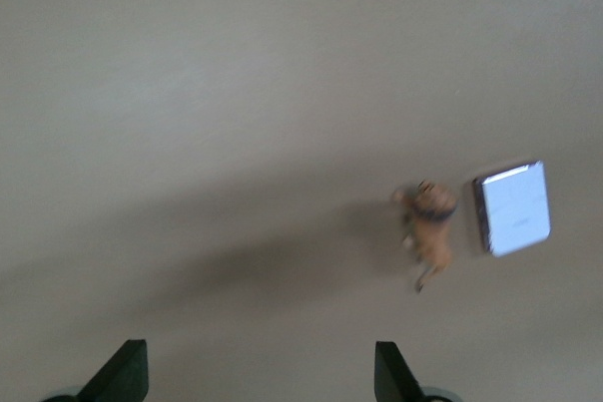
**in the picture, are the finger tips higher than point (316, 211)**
No.

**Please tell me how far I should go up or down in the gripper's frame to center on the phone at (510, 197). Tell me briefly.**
Shift 4.8 centimeters up.

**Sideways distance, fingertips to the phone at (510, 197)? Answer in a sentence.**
The left/right gap between the gripper fingers and the phone at (510, 197) measures 24.8 centimeters right.

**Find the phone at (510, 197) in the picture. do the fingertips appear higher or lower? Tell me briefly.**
In the picture, the fingertips appear lower than the phone at (510, 197).

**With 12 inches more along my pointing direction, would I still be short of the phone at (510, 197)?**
No.

